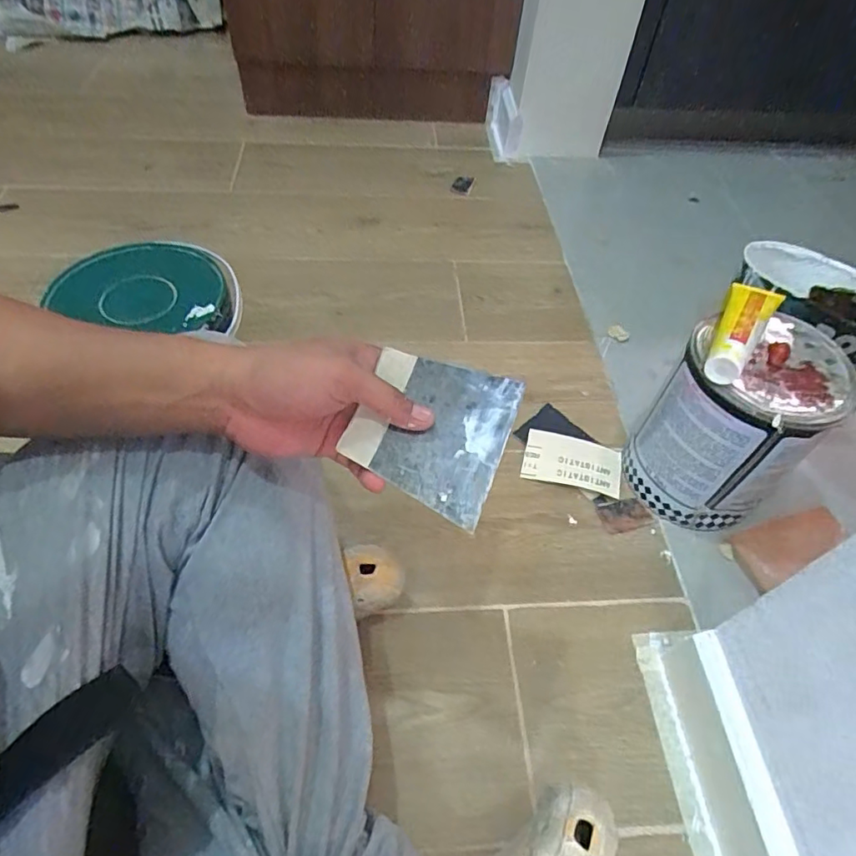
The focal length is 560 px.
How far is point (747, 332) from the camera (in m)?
0.542
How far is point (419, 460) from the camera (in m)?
0.364
